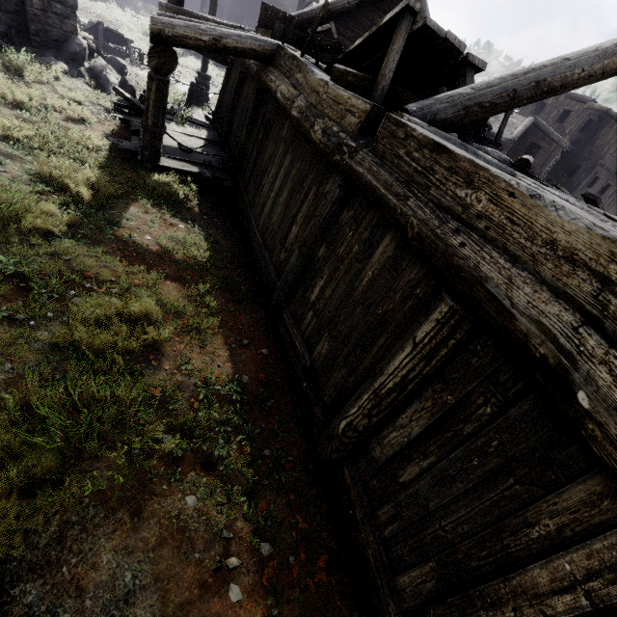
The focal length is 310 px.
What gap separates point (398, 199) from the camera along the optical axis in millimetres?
2988

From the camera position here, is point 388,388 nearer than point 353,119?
Yes

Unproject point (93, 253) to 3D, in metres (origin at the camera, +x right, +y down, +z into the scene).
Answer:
(-3.18, -0.82, 4.55)

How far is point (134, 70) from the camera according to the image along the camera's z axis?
562 inches

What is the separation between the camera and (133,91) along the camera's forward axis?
36.1 feet

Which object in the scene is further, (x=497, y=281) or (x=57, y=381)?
(x=57, y=381)

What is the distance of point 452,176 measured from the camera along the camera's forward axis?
2.57m

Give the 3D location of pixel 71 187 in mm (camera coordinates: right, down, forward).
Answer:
(-4031, -2061, 5254)

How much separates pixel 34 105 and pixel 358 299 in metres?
8.42

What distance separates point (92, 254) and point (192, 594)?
4306mm

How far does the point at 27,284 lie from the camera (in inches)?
145

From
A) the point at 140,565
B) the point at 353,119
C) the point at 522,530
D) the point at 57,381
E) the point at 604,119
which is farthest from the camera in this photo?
the point at 604,119

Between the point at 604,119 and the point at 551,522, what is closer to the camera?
the point at 551,522

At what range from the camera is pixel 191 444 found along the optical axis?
3121 millimetres

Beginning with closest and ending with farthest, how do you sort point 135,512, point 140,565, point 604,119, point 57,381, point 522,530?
point 522,530 < point 140,565 < point 135,512 < point 57,381 < point 604,119

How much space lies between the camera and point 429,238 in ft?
8.59

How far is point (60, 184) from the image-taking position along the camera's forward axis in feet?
17.1

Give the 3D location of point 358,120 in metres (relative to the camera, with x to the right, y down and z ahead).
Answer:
(0.62, -2.35, 3.85)

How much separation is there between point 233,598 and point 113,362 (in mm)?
2516

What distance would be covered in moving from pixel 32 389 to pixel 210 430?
5.56 feet

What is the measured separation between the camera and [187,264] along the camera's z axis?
5328mm

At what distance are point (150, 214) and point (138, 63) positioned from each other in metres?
15.0

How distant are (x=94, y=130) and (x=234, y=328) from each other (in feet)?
21.8
